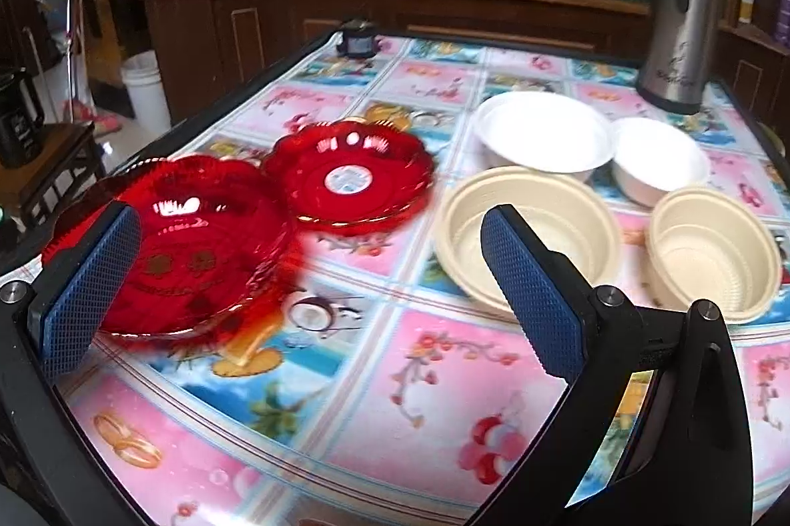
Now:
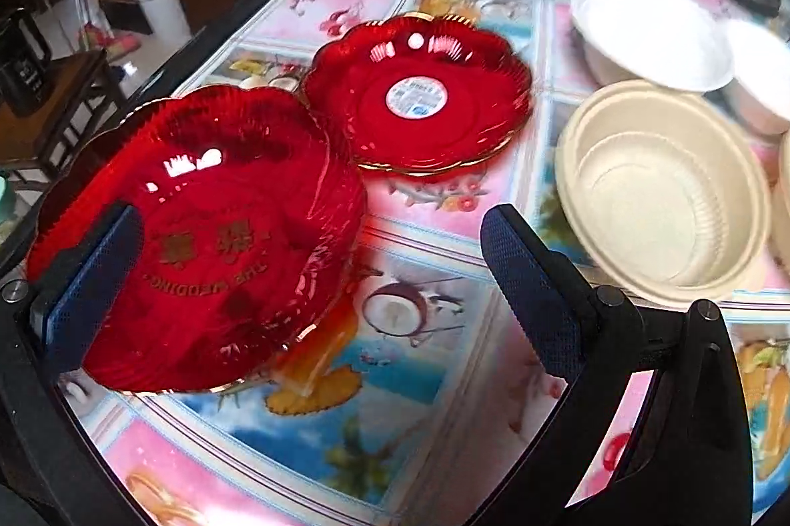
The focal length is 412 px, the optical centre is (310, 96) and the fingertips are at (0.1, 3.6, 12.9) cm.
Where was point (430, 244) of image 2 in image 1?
[343, 274]
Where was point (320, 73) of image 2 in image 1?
[278, 157]
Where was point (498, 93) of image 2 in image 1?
[408, 179]
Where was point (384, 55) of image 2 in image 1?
[327, 147]
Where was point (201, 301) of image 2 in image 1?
[172, 300]
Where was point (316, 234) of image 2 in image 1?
[261, 262]
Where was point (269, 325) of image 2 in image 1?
[220, 314]
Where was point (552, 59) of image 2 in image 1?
[462, 156]
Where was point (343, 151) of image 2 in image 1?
[288, 211]
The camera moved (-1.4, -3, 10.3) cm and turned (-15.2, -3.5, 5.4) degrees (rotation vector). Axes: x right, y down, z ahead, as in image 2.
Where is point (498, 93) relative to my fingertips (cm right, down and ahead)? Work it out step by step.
Same point in image 1: (408, 179)
Lens distortion: too large to triangulate
Depth by eye ≈ 26.3 cm
Right of the camera ≈ 12.9 cm
Down from the camera ≈ -0.2 cm
From the fingertips = (right, down, depth) - fingertips = (12.9, -0.2, 26.3) - (0.1, 3.6, 12.9) = (12.8, -3.8, 13.4) cm
Between the fingers? no
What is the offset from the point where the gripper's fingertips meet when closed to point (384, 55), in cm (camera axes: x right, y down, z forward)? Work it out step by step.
Same point in image 1: (327, 147)
Lens distortion: small
With the camera's turn undone = (327, 147) rotated by (15.2, 3.5, -5.4) degrees = (352, 34)
Shift in x = 352 - 384 = -32 px
Pixels from centre = 352 - 310 = 42 px
Depth = (focal length · move right - pixels from centre · move ahead) / shift = (412 · (-1.4) - 42 · 10.3) / (-32) = (-576.8 - 432.6) / (-32) = -1009.4 / (-32) = 31.5 cm
Right of the camera = (x - centre x) · depth / focal length = (384 - 310) · 31.5 / 412 = 5.7 cm
Down from the camera = (y - centre y) · depth / focal length = (55 - 96) · 31.5 / 412 = -3.1 cm
From the fingertips = (right, down, depth) - fingertips = (5.7, -3.1, 31.5) - (0.1, 3.6, 12.9) = (5.6, -6.7, 18.6) cm
Between the fingers? no
